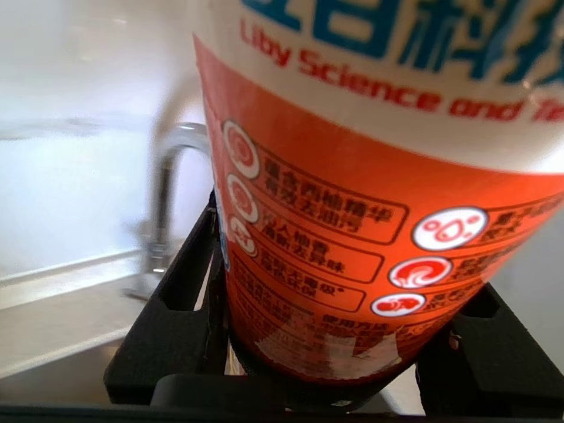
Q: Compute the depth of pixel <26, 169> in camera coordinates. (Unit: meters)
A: 0.386 m
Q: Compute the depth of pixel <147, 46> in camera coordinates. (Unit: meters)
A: 0.371 m
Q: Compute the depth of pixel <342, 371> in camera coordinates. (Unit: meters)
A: 0.073 m
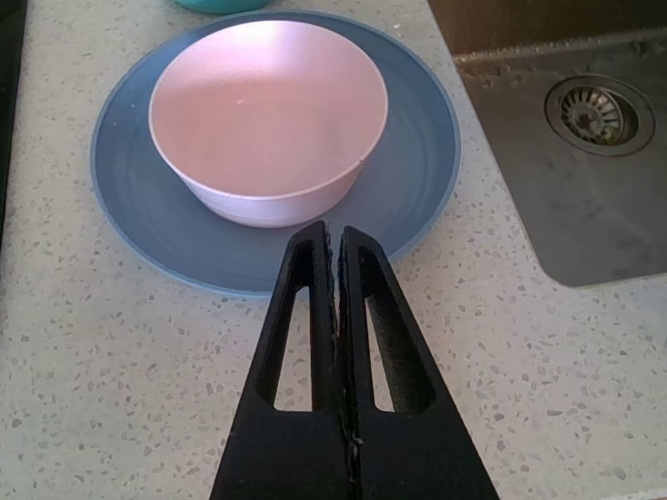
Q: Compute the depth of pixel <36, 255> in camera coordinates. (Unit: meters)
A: 0.276 m
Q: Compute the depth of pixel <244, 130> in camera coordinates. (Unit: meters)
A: 0.293 m
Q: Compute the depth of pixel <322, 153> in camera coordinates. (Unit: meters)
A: 0.289 m
